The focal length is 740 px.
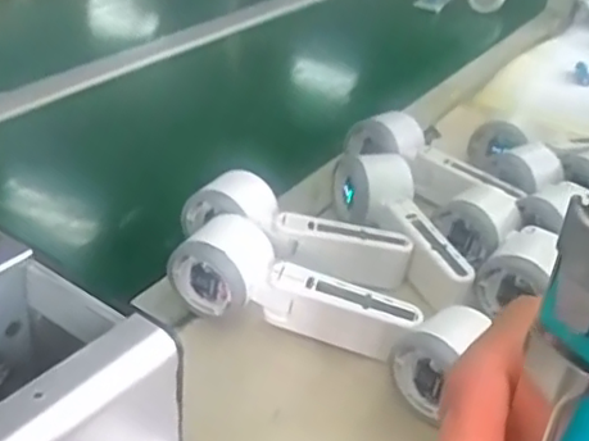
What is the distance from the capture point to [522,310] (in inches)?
7.30

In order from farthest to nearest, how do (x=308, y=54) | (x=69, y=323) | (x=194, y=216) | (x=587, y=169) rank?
(x=308, y=54) → (x=587, y=169) → (x=194, y=216) → (x=69, y=323)

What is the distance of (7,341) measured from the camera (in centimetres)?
32.3

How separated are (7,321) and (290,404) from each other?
187 mm

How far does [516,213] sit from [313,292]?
198 millimetres

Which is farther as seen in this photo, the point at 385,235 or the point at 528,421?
the point at 385,235

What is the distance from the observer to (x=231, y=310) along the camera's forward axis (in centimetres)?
49.0

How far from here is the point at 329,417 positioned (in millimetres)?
443

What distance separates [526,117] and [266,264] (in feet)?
1.449

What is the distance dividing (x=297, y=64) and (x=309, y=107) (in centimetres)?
15.2

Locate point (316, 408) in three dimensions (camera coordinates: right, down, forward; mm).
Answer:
(13, 115, 447)

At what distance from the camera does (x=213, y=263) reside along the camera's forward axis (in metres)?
0.473

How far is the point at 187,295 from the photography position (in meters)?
0.497

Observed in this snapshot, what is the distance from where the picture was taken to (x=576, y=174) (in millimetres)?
625

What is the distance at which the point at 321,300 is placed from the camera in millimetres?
467

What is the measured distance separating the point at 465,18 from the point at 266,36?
53.6 cm

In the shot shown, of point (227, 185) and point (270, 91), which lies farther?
point (270, 91)

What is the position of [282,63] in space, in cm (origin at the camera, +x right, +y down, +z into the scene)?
(-2.7, -36.6, 172.1)

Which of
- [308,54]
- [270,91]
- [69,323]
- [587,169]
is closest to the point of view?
[69,323]

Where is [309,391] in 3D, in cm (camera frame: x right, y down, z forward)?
(1.0, 10.7, 45.8)

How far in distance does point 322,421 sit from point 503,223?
23.6 centimetres

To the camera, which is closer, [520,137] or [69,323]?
[69,323]

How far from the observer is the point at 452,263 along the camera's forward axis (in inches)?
20.47
